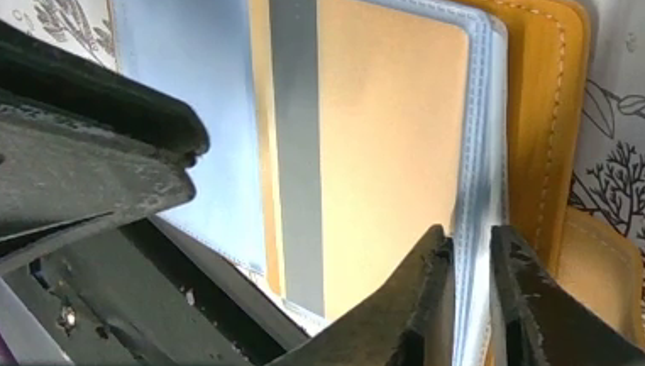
From the lens, the spot at <561, 17> is about five inches away.
The spot at <344, 231> and the spot at <95, 11> differ in depth, and the closer of them is the spot at <344, 231>.
From where the picture was taken, the spot at <378, 146> is about six inches away.
Between the spot at <561, 17> and the spot at <354, 265>, the distance is three inches.
The distance from the spot at <11, 253> to the spot at <378, 146> is three inches.
The distance from the camera to the spot at <354, 265> is seven inches.
